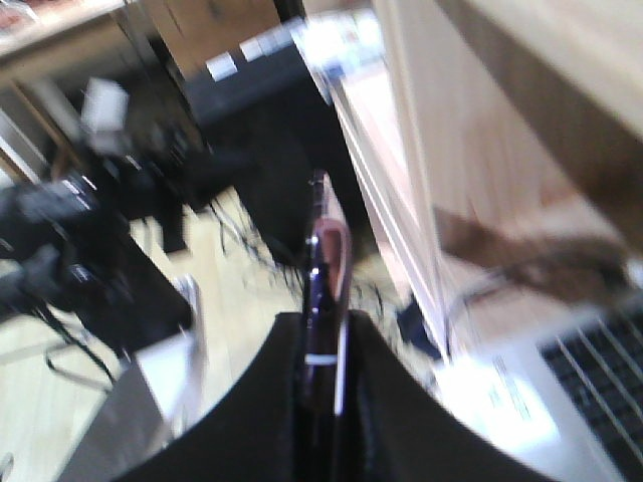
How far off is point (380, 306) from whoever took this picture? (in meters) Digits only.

1.414

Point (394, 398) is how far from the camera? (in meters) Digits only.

0.080

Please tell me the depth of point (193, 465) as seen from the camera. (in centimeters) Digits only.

6.1

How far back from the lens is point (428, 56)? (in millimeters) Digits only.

371

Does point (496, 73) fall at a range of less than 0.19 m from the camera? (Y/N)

N.

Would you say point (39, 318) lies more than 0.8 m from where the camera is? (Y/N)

N.

